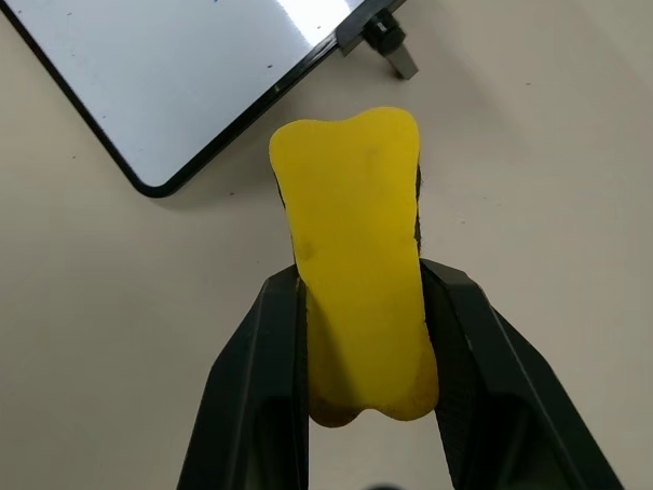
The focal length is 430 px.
1. quick q: point column 344, row 395 under 0.2 m from the cam? (yes/no)
yes
2. I need the actual distance from point column 519, row 395 to point column 143, row 22, not the on-screen one. Tell me briefly.
Around 0.200 m.
3. What depth would a depth sensor at the camera report for point column 359, row 14? Tell me briefly.
Around 0.161 m.
4. distance camera point column 143, row 22
Tell me briefly.
About 0.181 m.
5. Please tell me whether point column 519, row 395 or point column 89, row 91 is farther from the camera. Tell me briefly.
Probably point column 89, row 91.
6. Next, the distance between point column 385, row 405 and point column 464, row 438. Tell me briefly.
About 0.017 m apart.
7. How far is point column 359, row 14 away from point column 344, row 395? Tell me briefly.
About 0.141 m, straight-line.
